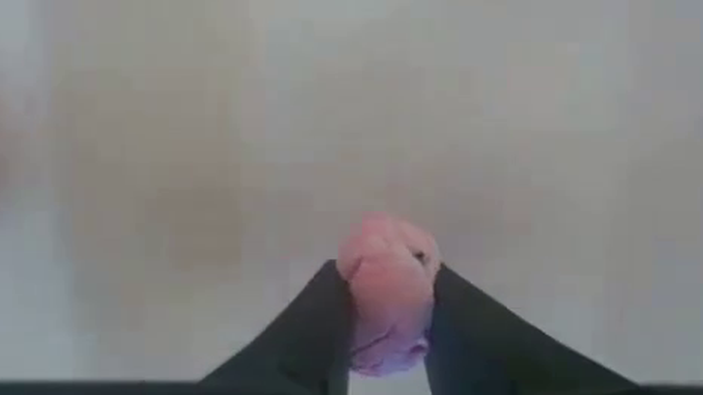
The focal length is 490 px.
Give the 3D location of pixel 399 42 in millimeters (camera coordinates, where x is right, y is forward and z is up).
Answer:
(11, 121, 37)

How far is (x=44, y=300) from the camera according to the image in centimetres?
12.8

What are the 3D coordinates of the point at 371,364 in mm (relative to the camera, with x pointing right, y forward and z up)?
(4, 99, -34)

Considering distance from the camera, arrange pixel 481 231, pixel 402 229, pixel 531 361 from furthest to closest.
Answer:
pixel 481 231 → pixel 402 229 → pixel 531 361

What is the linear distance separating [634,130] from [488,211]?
0.138 ft

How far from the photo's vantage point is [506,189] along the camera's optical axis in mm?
128

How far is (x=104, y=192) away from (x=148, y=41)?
0.039m

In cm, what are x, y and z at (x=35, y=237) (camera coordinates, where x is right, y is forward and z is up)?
(-8.2, 12.5, -1.0)

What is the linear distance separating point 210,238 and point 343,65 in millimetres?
55

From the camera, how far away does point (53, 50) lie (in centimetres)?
11.8

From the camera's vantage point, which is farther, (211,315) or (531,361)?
(211,315)

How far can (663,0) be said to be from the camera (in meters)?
0.122

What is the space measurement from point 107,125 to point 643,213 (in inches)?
5.50

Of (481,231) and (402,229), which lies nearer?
(402,229)

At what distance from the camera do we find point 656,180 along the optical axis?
0.129m

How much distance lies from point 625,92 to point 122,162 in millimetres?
127

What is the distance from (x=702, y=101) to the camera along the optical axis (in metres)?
0.126

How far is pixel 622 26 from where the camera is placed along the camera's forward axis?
0.401 feet

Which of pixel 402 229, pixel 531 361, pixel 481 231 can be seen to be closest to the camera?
pixel 531 361

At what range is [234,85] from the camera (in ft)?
0.396

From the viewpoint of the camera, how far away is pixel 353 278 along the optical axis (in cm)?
9.7

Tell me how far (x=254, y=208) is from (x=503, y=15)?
0.077m

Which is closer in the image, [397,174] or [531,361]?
[531,361]
